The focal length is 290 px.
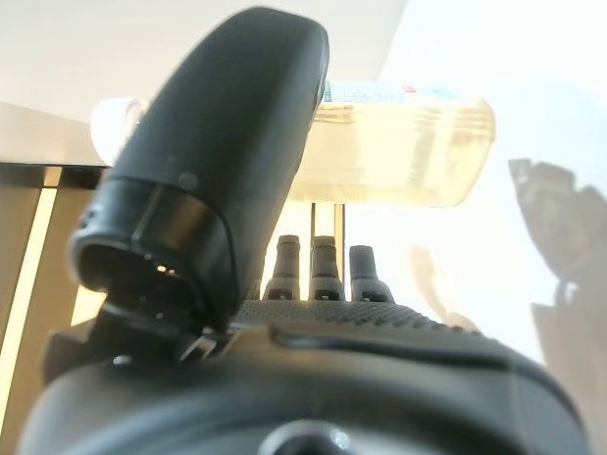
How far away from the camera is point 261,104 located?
6.5 cm

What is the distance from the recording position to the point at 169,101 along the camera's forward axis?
61mm

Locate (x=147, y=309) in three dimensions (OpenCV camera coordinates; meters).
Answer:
(-0.032, 0.017, 0.058)

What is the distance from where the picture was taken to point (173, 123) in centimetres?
5.9

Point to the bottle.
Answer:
(402, 141)

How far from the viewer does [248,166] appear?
6.1 centimetres

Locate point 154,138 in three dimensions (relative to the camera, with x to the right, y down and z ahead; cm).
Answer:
(-3.0, -1.8, 5.7)

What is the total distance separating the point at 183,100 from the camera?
0.06 m

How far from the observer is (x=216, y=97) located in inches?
2.44

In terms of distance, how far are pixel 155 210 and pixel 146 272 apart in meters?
0.01

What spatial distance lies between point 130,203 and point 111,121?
145 mm

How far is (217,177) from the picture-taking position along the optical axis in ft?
0.19

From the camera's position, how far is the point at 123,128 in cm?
16.0
